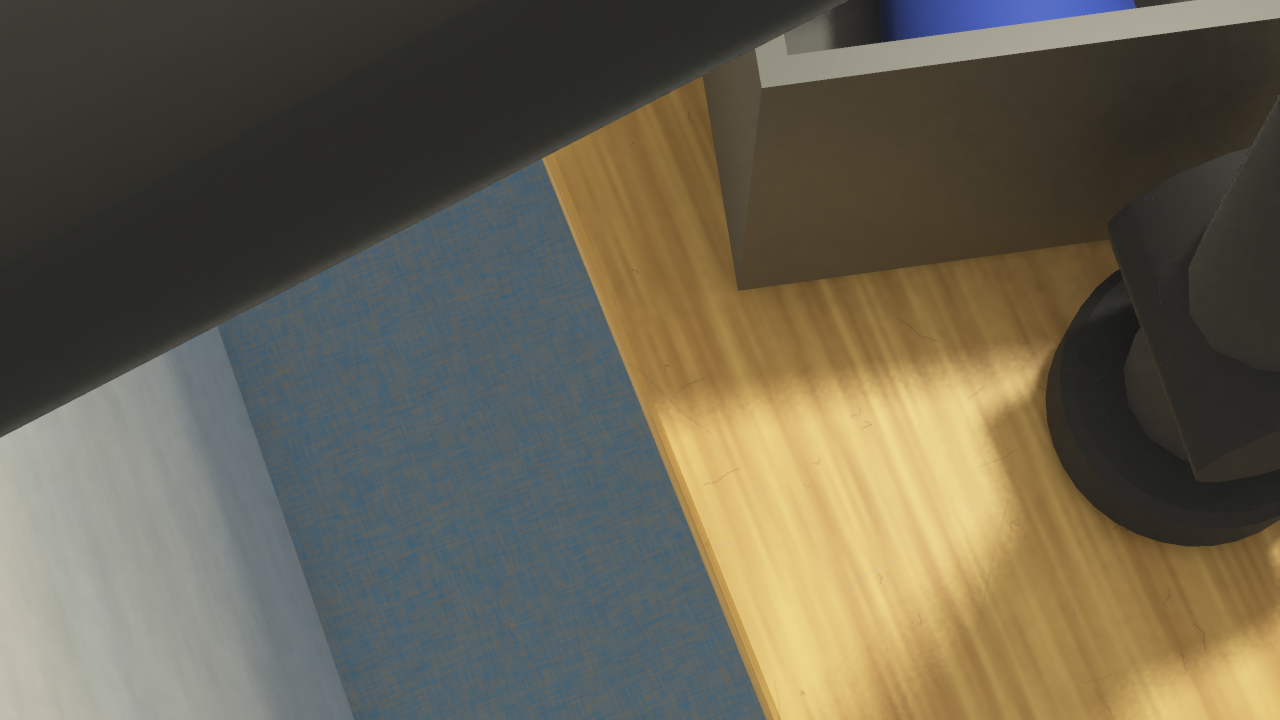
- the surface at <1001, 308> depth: 750 millimeters
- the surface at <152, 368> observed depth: 1177 millimeters
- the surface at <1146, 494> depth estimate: 694 millimeters
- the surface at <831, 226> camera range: 701 millimeters
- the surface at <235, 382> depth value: 1687 millimeters
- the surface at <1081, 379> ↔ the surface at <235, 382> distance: 1079 millimeters
